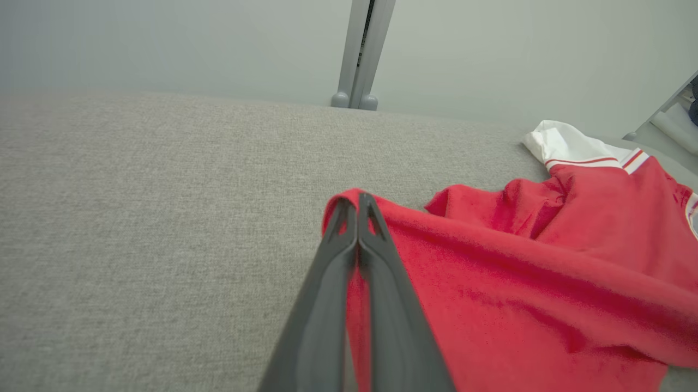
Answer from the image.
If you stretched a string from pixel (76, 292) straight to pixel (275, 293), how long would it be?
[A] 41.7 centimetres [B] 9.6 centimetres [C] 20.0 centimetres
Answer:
B
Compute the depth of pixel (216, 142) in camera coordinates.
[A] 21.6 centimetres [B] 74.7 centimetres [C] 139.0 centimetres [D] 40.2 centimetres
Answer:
A
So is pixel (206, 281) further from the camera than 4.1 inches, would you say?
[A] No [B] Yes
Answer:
B
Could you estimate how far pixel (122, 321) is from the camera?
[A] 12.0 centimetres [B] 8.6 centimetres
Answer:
A
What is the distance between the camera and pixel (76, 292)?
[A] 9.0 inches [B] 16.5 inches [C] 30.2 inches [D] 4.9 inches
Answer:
D
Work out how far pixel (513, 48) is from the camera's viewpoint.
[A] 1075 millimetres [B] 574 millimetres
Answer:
B
